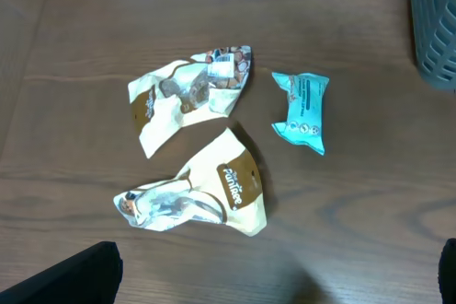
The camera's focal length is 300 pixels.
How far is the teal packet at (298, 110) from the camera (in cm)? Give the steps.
Physical span ~ 10.5 cm
Edges: (297, 144), (300, 73)
Span in the image = sqrt((300 - 297)**2 + (144 - 73)**2) = 71 px
Depth = focal length * physical span / span in the image = 300 * 10.5 / 71 = 44.4 cm
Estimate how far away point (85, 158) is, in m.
0.510
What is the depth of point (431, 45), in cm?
35.1
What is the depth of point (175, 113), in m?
0.464
